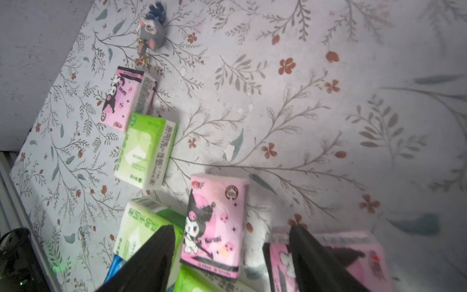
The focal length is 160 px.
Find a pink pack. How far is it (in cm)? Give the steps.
Pixel: (211, 250)
Edges: (185, 222), (243, 229)
Size in pixels = √((243 − 185)² + (229 − 222)²) = 58 px
True size ≈ 5.1 cm
Distance from the camera = focal length × true size / size in pixels = 160 × 5.1 / 58 = 14.1 cm
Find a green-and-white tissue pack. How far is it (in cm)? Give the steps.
Pixel: (148, 142)
Edges: (122, 145), (168, 158)
Size in pixels = √((168 − 122)² + (158 − 145)²) = 48 px
True size ≈ 5.4 cm
Distance from the camera = focal length × true size / size in pixels = 160 × 5.4 / 48 = 18.0 cm
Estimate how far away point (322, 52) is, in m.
0.151
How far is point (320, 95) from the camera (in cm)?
14.6
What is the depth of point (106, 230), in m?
0.215
